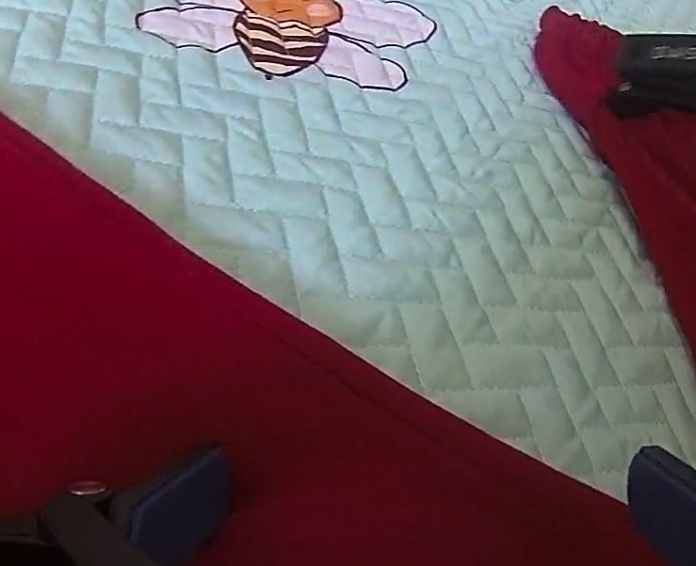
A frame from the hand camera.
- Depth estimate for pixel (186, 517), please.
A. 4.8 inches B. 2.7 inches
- A
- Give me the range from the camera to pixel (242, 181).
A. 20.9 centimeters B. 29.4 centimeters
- A
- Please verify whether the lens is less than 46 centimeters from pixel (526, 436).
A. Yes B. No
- A
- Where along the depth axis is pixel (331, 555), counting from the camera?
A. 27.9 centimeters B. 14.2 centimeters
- B
